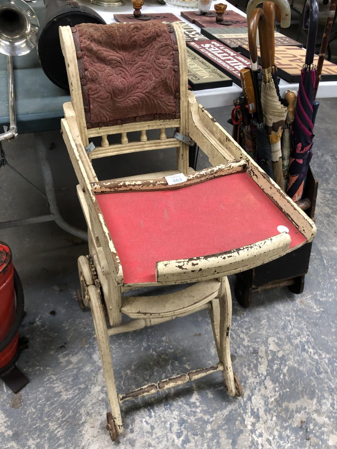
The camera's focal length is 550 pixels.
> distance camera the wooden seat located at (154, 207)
1.36 m.
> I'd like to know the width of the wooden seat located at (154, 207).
0.47 m.
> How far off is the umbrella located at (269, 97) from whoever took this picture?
1.60 m.
